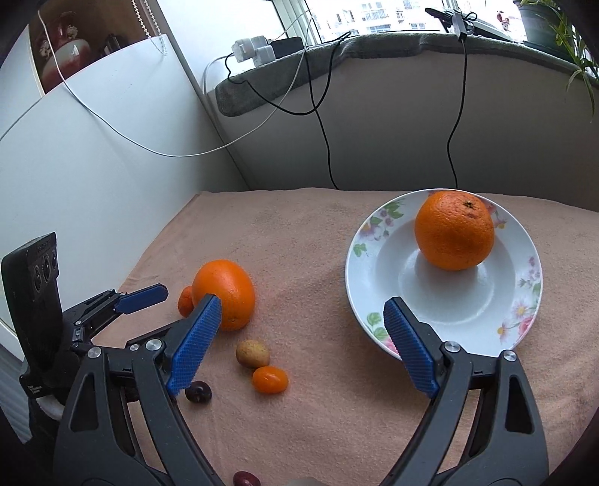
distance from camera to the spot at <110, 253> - 31.1 centimetres
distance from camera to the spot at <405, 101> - 29.4 centimetres
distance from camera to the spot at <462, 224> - 14.4 centimetres
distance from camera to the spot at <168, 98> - 36.9 centimetres
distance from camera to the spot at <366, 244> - 20.5 centimetres
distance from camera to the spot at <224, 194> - 42.9 centimetres
